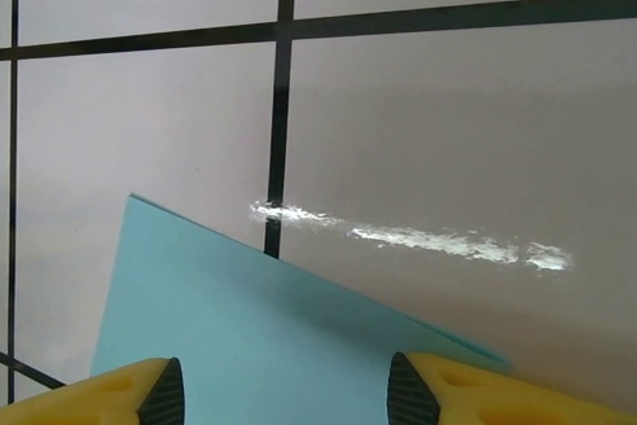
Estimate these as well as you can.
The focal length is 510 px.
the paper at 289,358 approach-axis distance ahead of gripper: 13 mm
